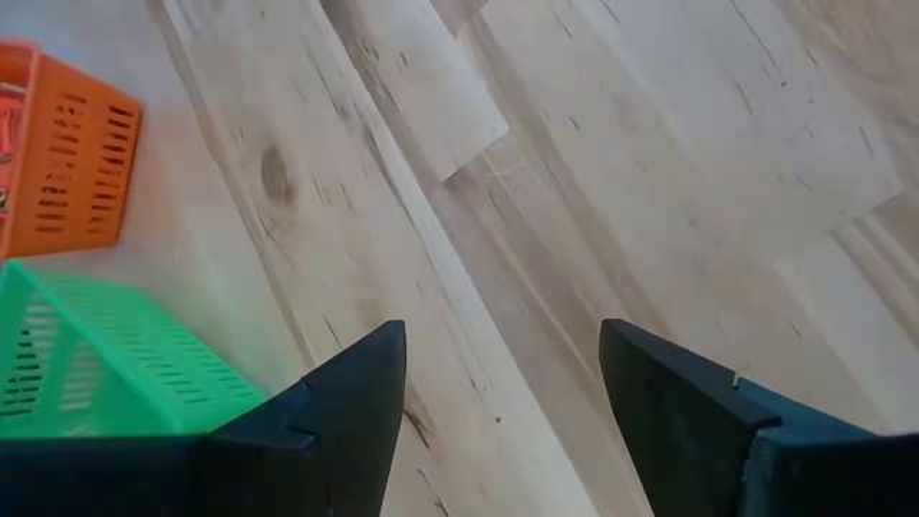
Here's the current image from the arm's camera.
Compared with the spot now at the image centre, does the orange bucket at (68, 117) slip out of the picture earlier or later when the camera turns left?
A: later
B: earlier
A

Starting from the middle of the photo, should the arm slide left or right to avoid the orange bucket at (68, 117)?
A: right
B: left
A

